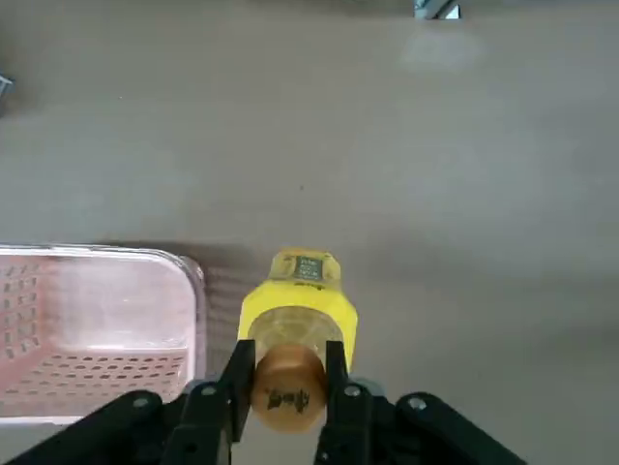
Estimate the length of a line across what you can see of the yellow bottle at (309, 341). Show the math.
Physical span ≈ 5.7 cm
Edge pixels: (239, 334), (354, 346)
Apparent span = sqrt((354 - 239)^2 + (346 - 334)^2) = 116 px
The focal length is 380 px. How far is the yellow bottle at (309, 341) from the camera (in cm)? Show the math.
Distance from the camera = focal length * physical span / apparent span = 380 * 5.7 / 116 = 18.7 cm
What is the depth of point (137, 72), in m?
0.563
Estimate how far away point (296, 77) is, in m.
0.586
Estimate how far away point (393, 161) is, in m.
0.608
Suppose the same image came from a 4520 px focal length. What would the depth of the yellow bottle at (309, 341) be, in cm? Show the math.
Distance from the camera = focal length * physical span / apparent span = 4520 * 5.7 / 116 = 222.1 cm
